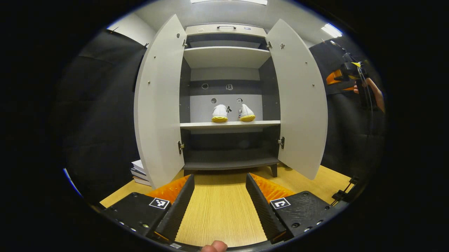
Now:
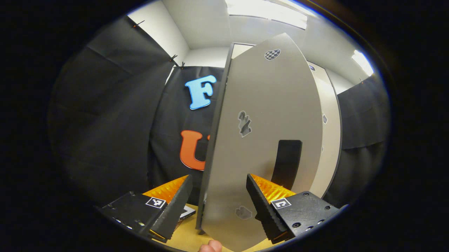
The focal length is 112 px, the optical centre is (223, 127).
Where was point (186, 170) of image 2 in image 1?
hidden
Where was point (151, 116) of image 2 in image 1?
hidden
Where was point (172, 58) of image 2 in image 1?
[145, 46]
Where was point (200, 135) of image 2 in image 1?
hidden
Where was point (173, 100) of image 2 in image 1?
hidden
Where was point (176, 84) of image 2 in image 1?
hidden
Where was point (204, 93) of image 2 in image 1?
hidden
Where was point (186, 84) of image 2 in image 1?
hidden
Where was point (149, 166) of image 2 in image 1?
hidden
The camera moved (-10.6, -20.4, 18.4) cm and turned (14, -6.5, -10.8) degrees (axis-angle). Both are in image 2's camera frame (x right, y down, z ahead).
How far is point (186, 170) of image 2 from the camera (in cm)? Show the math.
Same point in image 1: hidden, so can't triangulate
Depth by eye ≈ 67.8 cm
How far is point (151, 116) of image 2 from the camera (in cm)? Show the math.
Same point in image 1: hidden, so can't triangulate
Depth by eye ≈ 67.0 cm
